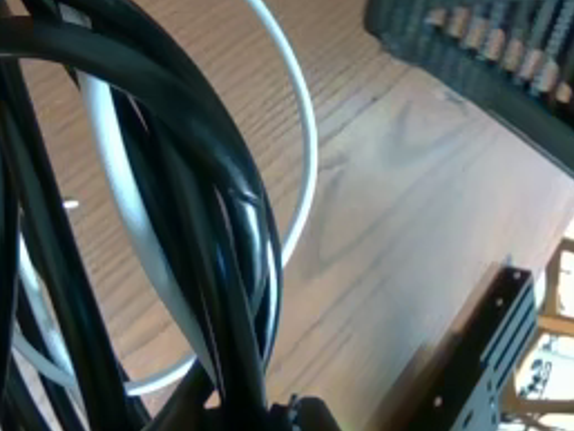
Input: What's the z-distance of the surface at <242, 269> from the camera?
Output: That's 3.5 inches.
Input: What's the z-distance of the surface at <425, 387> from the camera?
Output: That's 20.2 inches.
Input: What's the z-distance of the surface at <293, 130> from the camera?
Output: That's 13.7 inches.
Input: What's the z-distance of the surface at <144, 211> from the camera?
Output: That's 3.4 inches.
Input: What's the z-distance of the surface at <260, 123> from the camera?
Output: That's 12.9 inches.
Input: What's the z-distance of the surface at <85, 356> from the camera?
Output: That's 3.3 inches.
